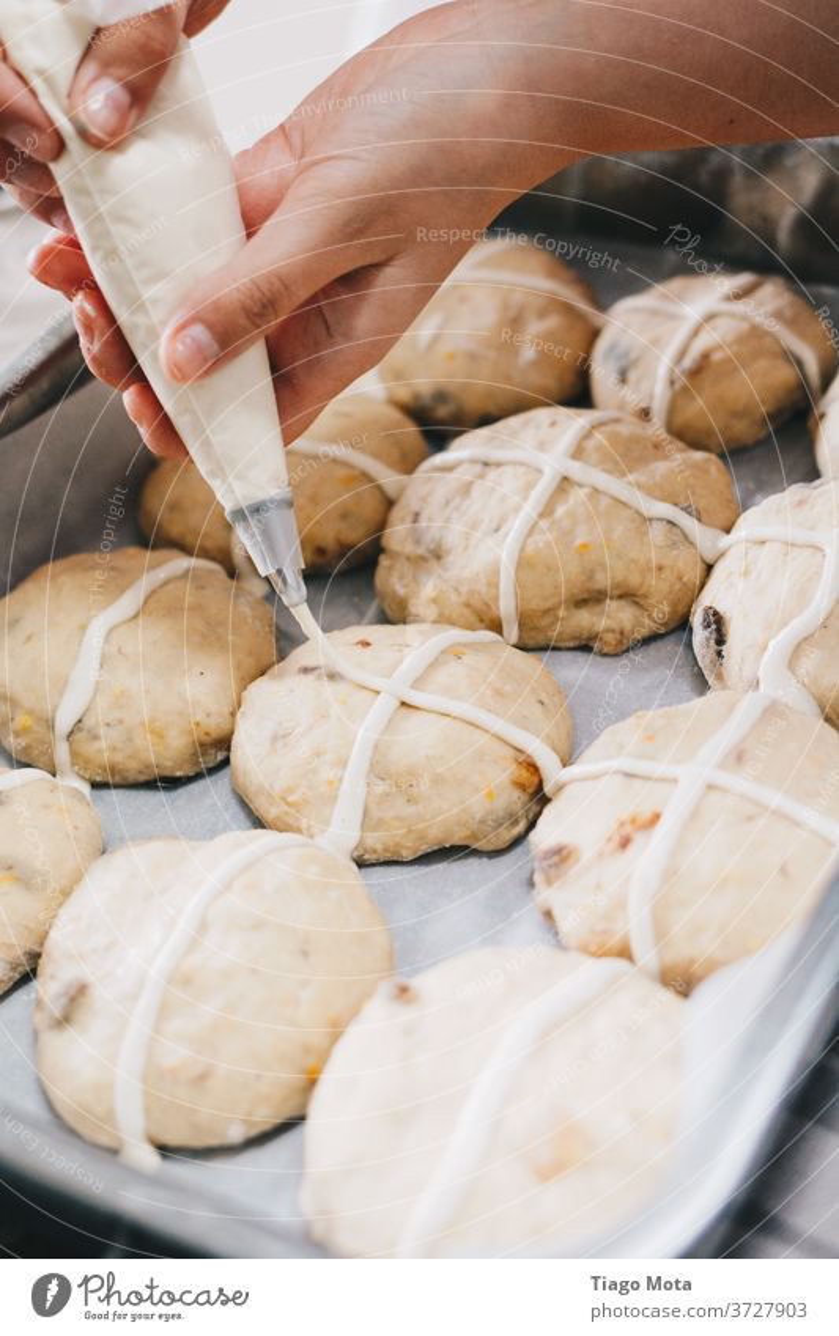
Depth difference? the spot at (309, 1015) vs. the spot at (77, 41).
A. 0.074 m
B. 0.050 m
B.

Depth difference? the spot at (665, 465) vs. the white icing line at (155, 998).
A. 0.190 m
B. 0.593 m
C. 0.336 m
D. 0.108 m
D.

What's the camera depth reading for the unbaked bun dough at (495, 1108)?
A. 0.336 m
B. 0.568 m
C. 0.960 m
A.

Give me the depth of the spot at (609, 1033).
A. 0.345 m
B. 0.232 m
A.

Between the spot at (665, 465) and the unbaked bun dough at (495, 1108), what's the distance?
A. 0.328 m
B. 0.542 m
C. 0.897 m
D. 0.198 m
D.

